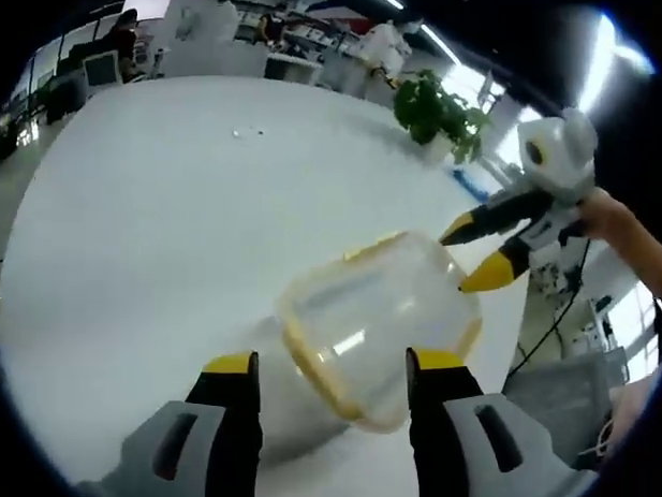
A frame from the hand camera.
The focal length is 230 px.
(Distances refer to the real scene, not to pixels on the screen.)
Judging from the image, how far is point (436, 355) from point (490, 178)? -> 1658 mm
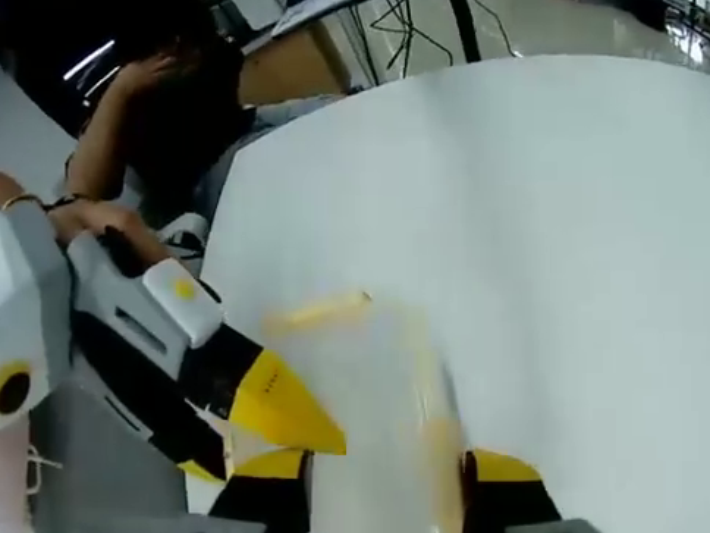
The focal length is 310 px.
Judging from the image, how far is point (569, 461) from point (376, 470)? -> 123 mm
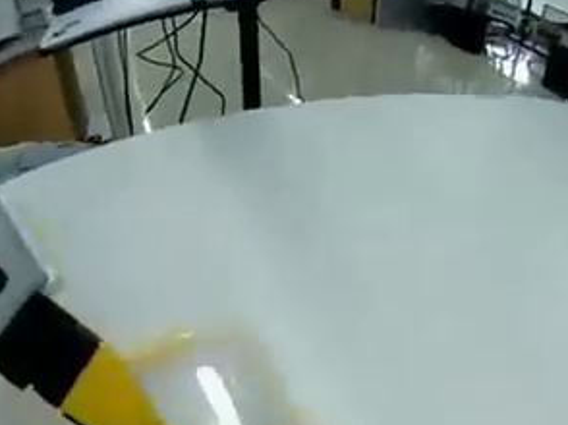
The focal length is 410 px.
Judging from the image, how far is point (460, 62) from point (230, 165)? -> 3659 mm
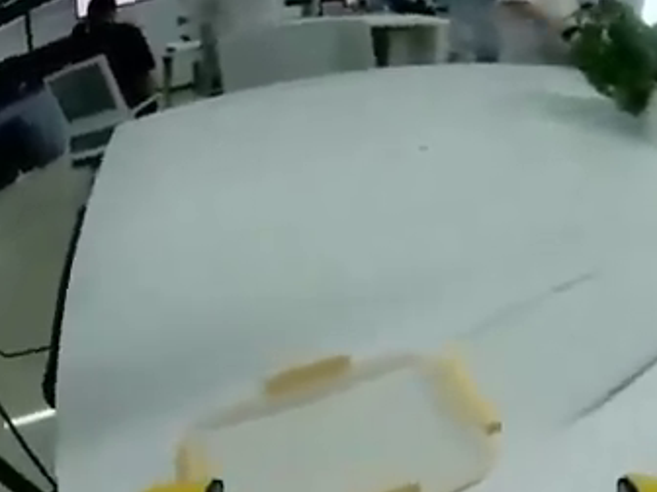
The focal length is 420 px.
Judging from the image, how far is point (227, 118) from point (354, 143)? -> 335 mm
